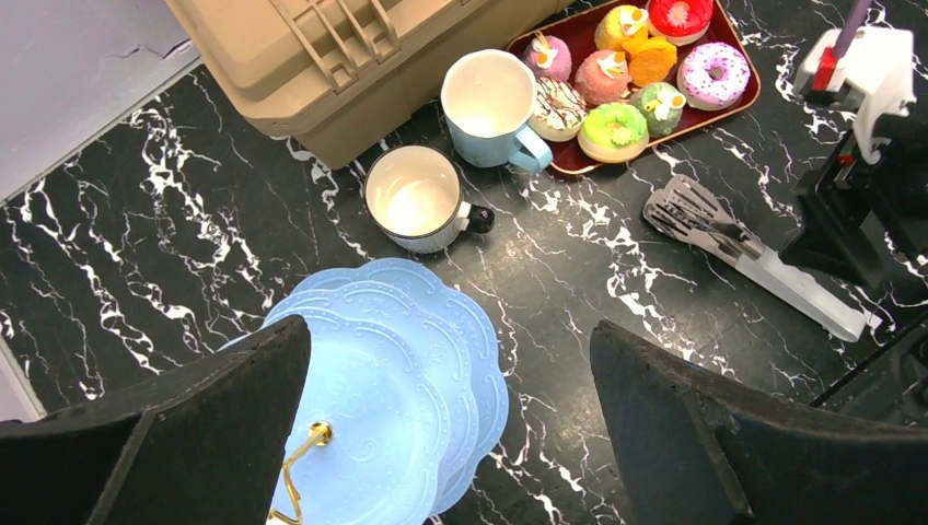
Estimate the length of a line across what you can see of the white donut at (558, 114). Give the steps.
Real size ≈ 6.5 cm
Edge pixels: (554, 142), (564, 82)
Apparent size = √((564 - 554)² + (142 - 82)²) = 61 px
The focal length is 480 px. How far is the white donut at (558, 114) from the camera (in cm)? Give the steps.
Distance = focal length · real size / apparent size = 480 · 6.5 / 61 = 51.1 cm
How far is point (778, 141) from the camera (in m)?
0.501
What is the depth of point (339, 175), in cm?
52.6
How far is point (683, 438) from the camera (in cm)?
8.8
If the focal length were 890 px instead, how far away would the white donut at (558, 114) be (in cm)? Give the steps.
Distance = focal length · real size / apparent size = 890 · 6.5 / 61 = 94.8 cm
